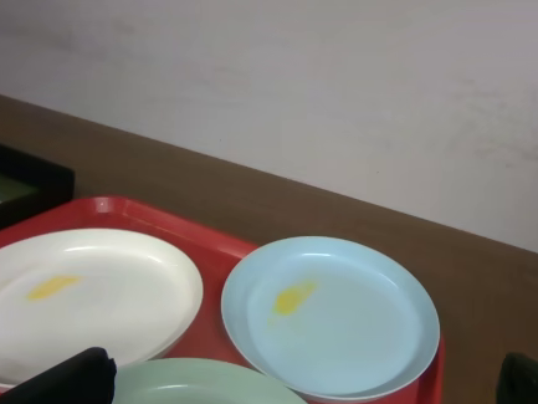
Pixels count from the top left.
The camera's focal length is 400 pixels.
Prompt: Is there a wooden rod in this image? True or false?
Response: false

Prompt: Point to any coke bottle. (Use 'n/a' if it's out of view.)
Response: n/a

Prompt: From fingertips to the white plate @ (66, 302), what's the distance? (Use 'n/a' if it's out of view.)
Response: approx. 12.0 inches

